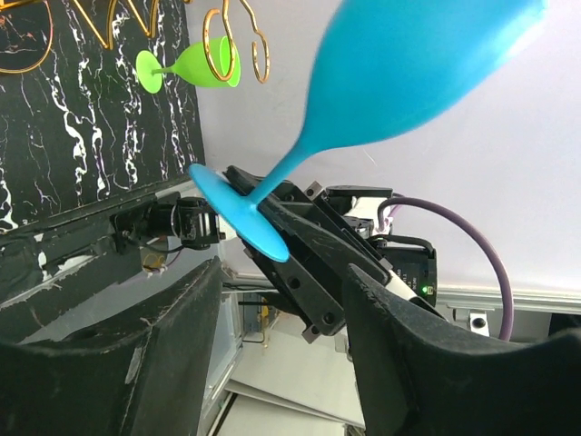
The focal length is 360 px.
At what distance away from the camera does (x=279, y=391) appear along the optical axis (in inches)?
108.61

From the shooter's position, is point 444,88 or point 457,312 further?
point 457,312

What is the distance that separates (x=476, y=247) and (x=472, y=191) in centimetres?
13.4

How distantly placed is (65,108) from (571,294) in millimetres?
1030

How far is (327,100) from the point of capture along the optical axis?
17.0 cm

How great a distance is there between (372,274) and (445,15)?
0.143 meters

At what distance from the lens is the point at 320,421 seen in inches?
102.90

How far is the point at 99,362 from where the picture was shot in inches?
2.09

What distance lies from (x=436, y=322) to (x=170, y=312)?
63mm

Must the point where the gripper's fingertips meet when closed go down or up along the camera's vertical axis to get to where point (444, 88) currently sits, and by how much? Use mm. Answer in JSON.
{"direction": "up", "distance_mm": 77}

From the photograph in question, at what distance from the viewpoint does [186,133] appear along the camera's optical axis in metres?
0.791

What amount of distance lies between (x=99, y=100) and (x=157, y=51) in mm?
203

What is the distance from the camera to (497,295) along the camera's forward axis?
791mm

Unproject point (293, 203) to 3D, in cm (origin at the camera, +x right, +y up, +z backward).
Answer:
(0.7, 1.2, -24.8)

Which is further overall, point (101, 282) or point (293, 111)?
point (293, 111)

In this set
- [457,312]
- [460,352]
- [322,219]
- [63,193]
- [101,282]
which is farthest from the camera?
[457,312]

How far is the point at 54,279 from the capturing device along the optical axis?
1.551 feet

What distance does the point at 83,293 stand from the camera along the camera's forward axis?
51.6 centimetres

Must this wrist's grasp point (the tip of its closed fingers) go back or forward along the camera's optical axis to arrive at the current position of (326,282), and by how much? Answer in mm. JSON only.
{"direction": "forward", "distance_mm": 87}

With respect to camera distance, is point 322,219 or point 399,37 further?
point 322,219

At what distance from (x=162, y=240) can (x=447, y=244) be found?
62.5 cm

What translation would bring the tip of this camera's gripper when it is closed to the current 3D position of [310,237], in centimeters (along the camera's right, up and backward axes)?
(1.9, 0.8, -7.4)

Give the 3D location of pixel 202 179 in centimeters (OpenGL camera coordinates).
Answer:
(-4.2, 2.1, -18.3)

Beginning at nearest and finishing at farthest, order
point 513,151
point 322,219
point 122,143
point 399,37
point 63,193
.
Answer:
point 399,37 < point 322,219 < point 63,193 < point 122,143 < point 513,151

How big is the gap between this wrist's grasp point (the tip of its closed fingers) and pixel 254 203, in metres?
0.060

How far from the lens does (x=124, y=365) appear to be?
0.201 feet

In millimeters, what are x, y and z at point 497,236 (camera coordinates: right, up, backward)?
(471, -35, -779)
